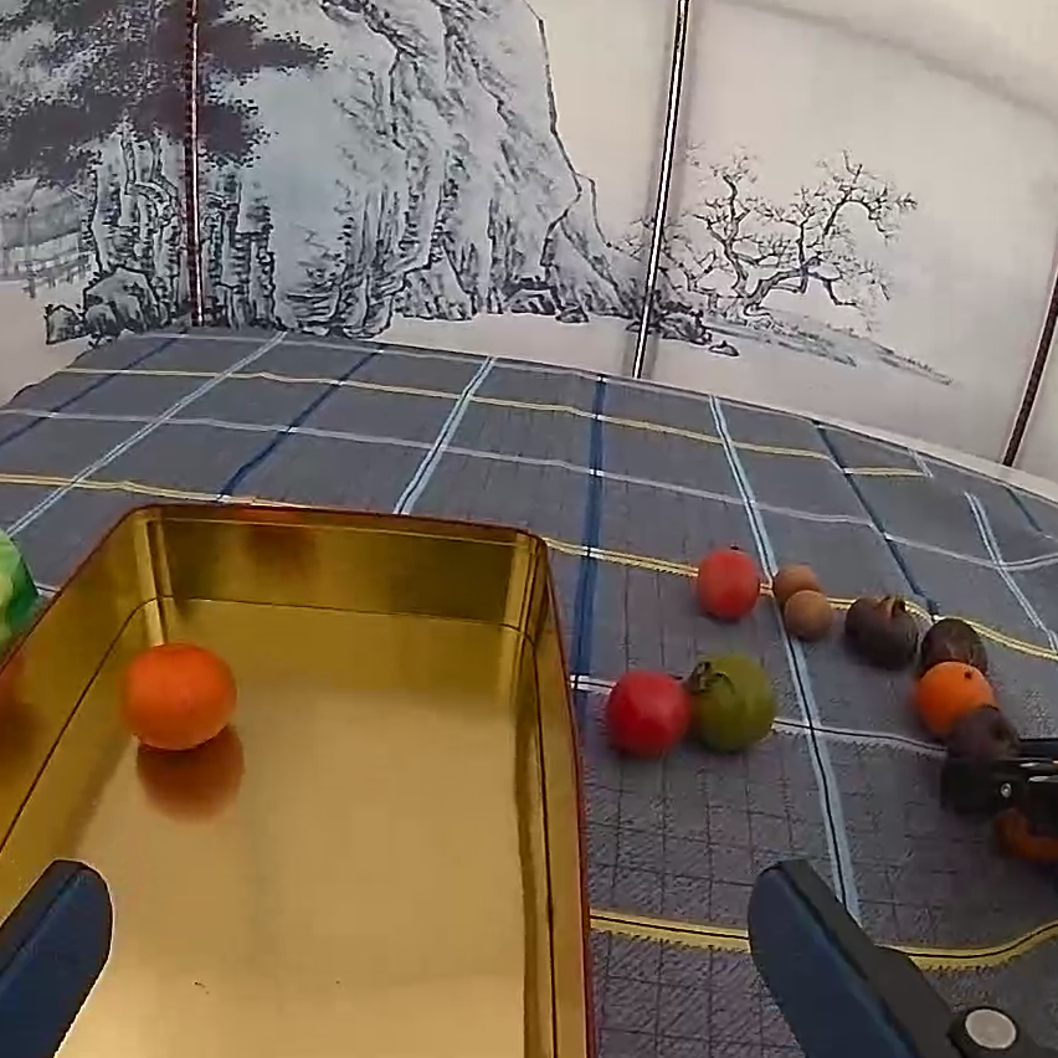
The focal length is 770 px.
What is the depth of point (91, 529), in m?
0.38
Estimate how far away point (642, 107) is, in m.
0.61
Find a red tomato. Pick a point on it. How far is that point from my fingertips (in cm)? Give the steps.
Where the fingertips would meet: at (428, 843), depth ≈ 13.1 cm
Red tomato: at (646, 713), depth ≈ 25.7 cm
Ahead = object depth - fingertip depth = 25.7 - 13.1 = 12.6 cm
Right of the fingertips ≈ 7.5 cm
Down from the fingertips ≈ -1.1 cm
Straight-line distance = √(ahead² + right² + down²) = √(12.6² + 7.5² + (-1.1)²) = 14.7 cm
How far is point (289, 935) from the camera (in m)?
0.20
